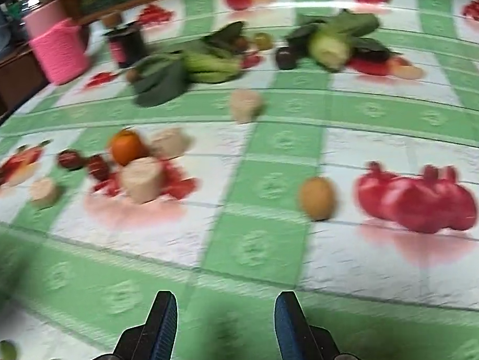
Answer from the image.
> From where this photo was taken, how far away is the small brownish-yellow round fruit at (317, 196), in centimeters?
That's 17.3 cm.
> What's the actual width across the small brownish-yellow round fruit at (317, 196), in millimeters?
That'd be about 22 mm.
